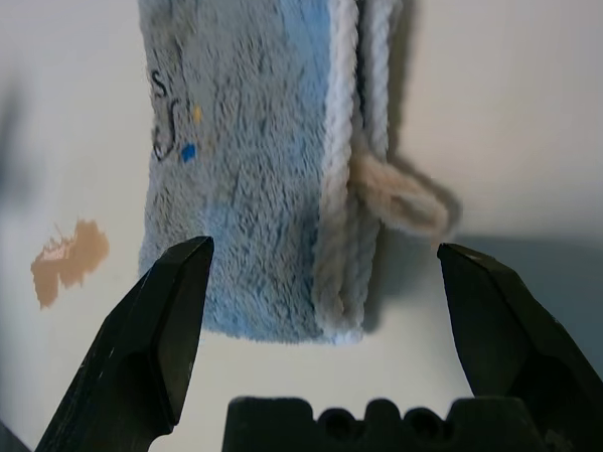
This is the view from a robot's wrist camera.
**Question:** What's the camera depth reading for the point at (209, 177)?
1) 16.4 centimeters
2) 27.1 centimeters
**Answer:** 1

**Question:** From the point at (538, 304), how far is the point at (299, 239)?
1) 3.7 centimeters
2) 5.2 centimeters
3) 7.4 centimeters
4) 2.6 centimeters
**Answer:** 3

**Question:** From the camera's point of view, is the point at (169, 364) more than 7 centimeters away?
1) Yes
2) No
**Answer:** 1

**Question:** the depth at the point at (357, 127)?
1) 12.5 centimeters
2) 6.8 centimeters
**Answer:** 1

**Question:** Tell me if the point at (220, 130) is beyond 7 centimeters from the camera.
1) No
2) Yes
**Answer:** 2

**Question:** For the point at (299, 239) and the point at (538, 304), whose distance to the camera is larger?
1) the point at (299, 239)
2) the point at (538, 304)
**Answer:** 1

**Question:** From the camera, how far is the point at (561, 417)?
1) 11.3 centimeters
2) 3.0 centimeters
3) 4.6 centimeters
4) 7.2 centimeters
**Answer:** 4

